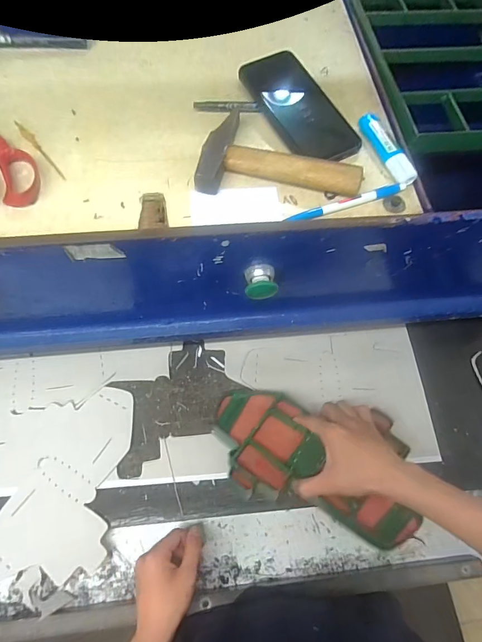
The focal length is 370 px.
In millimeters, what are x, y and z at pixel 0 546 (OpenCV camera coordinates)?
(-340, 319, 526)

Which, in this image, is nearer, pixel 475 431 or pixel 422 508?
pixel 422 508

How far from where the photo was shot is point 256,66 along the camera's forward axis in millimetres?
444

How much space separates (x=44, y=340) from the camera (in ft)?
1.70

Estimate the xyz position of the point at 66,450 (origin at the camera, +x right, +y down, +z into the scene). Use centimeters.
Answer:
(-27.1, 20.1, 57.7)

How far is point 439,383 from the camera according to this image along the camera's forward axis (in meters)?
0.65

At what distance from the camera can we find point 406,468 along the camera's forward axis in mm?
433

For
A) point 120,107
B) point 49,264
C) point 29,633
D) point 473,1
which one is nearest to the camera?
point 49,264

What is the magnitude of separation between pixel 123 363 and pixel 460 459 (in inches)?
22.69

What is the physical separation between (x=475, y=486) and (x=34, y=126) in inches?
30.99

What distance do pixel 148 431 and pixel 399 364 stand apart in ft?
1.47

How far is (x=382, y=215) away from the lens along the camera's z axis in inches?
15.42

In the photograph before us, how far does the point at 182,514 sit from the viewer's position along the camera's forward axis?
1.821 ft

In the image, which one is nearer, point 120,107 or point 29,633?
point 120,107

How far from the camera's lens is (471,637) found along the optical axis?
4.373ft

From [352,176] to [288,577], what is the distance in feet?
1.82

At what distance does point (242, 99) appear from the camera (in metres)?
0.45

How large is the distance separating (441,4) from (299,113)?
33.4cm

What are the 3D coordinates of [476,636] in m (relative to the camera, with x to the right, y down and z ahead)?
(0.840, 1.127, 1.330)

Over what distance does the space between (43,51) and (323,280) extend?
0.46 m

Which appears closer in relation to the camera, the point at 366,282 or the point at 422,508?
the point at 422,508

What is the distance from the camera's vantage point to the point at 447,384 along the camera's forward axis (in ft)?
2.14

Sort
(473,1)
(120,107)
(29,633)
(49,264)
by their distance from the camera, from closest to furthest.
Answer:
(49,264) → (120,107) → (29,633) → (473,1)
